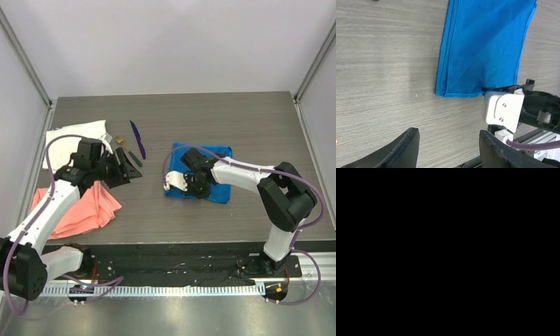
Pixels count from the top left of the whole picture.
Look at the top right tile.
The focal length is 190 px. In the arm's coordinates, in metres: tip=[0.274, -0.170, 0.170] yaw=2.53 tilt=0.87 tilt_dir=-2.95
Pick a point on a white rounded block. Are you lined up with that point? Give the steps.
White rounded block: at (503, 107)
Spot straight below the gripper: (378, 96)
Offset right in the picture ≈ 0.110 m
Offset up in the picture ≈ -0.007 m
Picture right, in the arm's axes = (cos(yaw), sin(yaw)) = (cos(2.53), sin(2.53)) = (-0.819, 0.574)
Picture up, in the arm's axes = (-sin(yaw), cos(yaw)) = (-0.574, -0.819)
Move = offset right * picture right + offset up * picture up = 0.110 * (-0.819, 0.574) + (-0.007) * (-0.574, -0.819) = (-0.086, 0.069) m
Goal = tip + move = (0.274, -0.170) + (-0.086, 0.069) = (0.188, -0.101) m
Distance to move = sqrt((-0.086)^2 + 0.069^2) = 0.110 m
Lined up (within 0.02 m)? 0.110 >= 0.02, so no
